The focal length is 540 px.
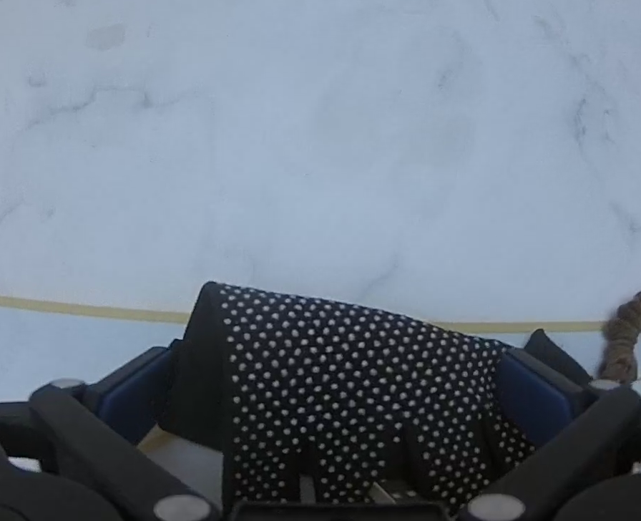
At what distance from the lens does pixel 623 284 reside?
184mm

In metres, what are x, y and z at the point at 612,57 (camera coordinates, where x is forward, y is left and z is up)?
(0.240, -0.156, 0.108)

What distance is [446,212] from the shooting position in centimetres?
19.5

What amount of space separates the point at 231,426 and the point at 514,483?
8.0 centimetres

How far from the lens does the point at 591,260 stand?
0.619ft

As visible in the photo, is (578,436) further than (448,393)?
No

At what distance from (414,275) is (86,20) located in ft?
0.674

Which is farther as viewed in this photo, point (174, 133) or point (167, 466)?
point (174, 133)

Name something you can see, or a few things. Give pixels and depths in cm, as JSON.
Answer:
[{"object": "marble table", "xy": [325, 88], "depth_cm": 21.8}]

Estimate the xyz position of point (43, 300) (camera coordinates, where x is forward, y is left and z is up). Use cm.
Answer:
(17.3, 10.0, -1.5)

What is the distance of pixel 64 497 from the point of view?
59 millimetres

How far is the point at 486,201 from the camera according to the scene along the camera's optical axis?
0.197 m

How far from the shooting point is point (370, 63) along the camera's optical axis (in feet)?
0.739

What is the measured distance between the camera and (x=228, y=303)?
0.139m

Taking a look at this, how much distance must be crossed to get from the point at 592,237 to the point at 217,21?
0.641ft

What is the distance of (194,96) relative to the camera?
0.213 meters

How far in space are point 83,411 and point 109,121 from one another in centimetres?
15.5

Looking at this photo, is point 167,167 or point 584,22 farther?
point 584,22
